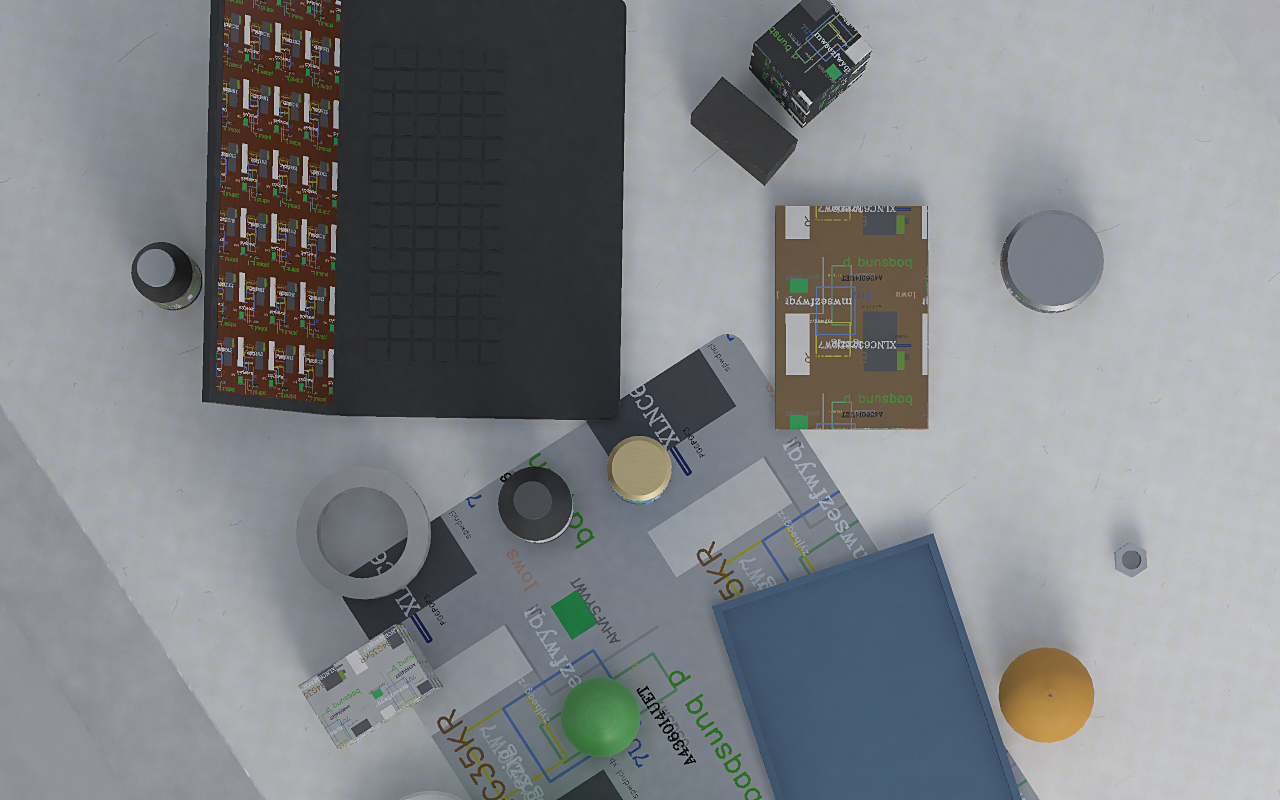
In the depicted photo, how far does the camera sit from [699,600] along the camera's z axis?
4120 millimetres

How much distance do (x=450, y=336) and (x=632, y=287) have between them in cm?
15.9

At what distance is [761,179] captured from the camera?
4107 mm

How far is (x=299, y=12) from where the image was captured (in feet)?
13.309

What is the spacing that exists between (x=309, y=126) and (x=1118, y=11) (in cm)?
69.0

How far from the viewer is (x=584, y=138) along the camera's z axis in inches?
162.50

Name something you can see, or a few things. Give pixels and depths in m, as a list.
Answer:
- ball (600, 717): 4.048 m
- box (370, 686): 3.942 m

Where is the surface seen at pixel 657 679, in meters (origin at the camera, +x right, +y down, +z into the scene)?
(0.015, 0.235, 4.117)

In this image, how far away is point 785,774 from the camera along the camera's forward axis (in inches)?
161.81

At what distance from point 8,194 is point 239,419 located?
273 millimetres

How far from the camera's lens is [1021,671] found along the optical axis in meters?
4.056

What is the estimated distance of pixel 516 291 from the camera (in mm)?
4121

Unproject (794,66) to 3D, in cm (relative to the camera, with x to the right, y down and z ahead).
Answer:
(12.5, -26.9, 396.1)

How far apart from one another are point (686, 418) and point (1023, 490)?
290 mm

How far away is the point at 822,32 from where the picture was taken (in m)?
3.962
